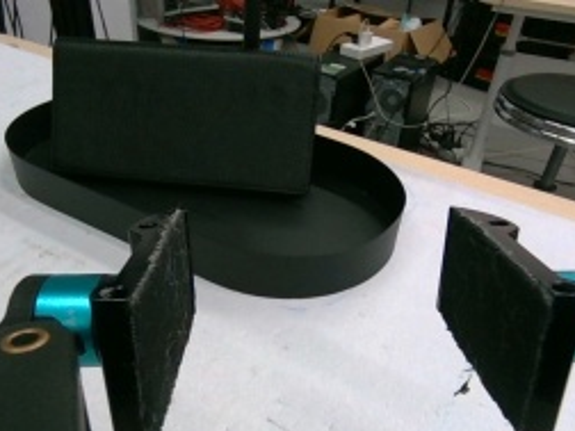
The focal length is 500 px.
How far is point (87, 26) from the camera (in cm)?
133.0
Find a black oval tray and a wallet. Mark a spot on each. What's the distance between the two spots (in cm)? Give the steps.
Black oval tray: pixel (334, 231), depth: about 32.7 cm
Wallet: pixel (179, 115), depth: about 34.0 cm
Difference in the image plane: about 13.3 cm
Depth difference = 34.0 - 32.7 = 1.3 cm
Total distance = sqrt(difference in the image plane^2 + depth difference^2) = sqrt(13.3^2 + 1.3^2) = 13.4 cm
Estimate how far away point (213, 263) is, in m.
0.270
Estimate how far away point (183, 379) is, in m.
0.226
